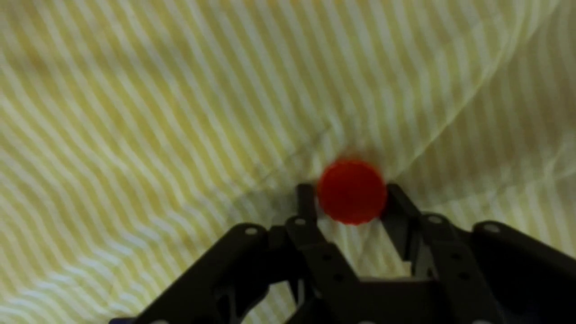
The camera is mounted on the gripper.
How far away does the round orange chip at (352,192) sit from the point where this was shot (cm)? It's about 15 centimeters away.
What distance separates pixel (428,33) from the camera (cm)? Pixel (428,33) sits about 13 centimeters away.
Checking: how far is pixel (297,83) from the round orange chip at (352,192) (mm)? It comes to 55 millimeters.
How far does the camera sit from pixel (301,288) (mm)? 107 millimeters, roughly.
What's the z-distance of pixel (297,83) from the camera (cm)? 14 centimeters, roughly.
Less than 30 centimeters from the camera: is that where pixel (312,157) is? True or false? true
